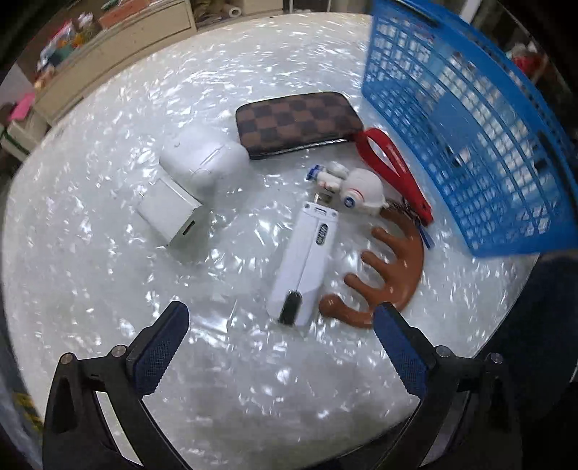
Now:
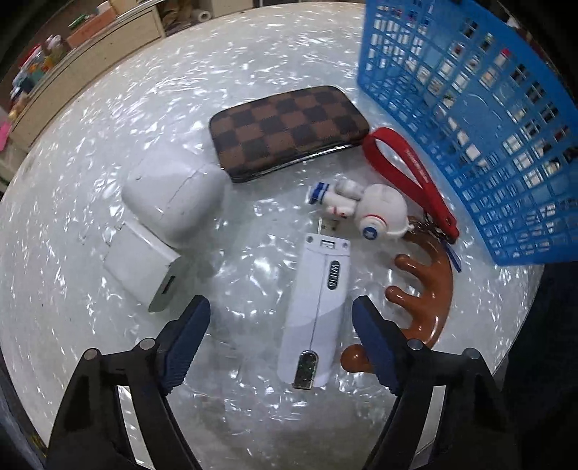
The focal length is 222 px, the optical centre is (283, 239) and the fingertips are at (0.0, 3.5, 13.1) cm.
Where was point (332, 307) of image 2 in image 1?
[318, 258]
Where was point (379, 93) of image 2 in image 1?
[377, 101]
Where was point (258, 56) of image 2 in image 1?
[281, 61]
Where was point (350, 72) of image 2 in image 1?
[357, 82]
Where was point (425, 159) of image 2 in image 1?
[410, 157]
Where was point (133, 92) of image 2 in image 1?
[169, 79]
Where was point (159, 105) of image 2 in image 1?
[193, 93]
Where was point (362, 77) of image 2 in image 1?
[366, 87]
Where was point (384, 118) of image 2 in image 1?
[380, 122]
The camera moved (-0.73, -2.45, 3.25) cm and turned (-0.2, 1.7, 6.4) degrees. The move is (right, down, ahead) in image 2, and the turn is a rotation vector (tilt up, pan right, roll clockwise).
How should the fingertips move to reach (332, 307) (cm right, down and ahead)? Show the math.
In image 1: (318, 258)
Lens distortion: small
Corrected for the turn = (318, 258) rotated by (0.2, -1.7, -6.4) degrees = (313, 254)
Shift in y = 254 - 307 = -53 px
Pixels from centre = 254 - 239 = 15 px
Depth = (focal length * move down - pixels from centre * move ahead) / shift = (222 * (-2.45) - 15 * 3.25) / (-53) = (-543.9 - 48.75) / (-53) = -592.65 / (-53) = 11.2 cm
Right of the camera ~ 2.6 cm
Down from the camera ~ 3.6 cm
Offset = (right, down, depth) - fingertips = (2.6, 3.6, 11.2) - (0.0, 3.5, 13.1) = (2.6, 0.1, -1.9) cm
Would the fingertips close on that exact spot? maybe
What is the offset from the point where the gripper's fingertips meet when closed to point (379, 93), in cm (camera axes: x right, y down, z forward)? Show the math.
In image 1: (377, 101)
Lens distortion: too large to triangulate
Estimated depth ~ 14.0 cm
Right of the camera ~ 7.8 cm
Down from the camera ~ -12.0 cm
Offset = (right, down, depth) - fingertips = (7.8, -12.0, 14.0) - (0.0, 3.5, 13.1) = (7.8, -15.5, 0.9) cm
Would the fingertips close on that exact spot? no
